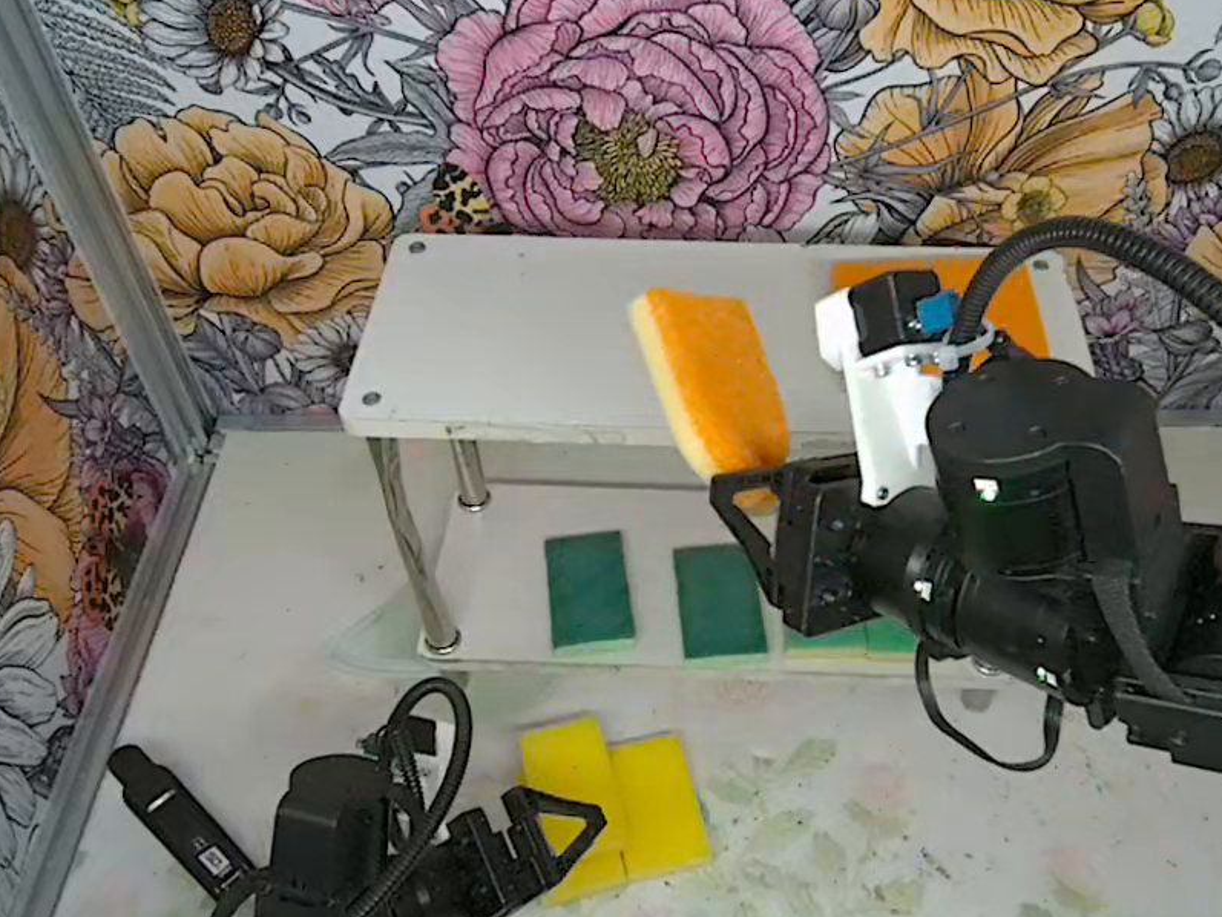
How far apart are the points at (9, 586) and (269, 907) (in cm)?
49.0
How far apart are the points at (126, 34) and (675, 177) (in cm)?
47.1
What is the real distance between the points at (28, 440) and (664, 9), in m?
0.647
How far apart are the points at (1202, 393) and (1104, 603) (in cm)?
98.4
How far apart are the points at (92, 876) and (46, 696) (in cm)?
18.0
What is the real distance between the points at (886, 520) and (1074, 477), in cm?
11.5
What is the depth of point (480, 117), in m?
1.022
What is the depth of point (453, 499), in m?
1.083
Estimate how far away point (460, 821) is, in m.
0.727
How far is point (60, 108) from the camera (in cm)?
98.9
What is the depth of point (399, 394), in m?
0.774
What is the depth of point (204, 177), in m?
1.067
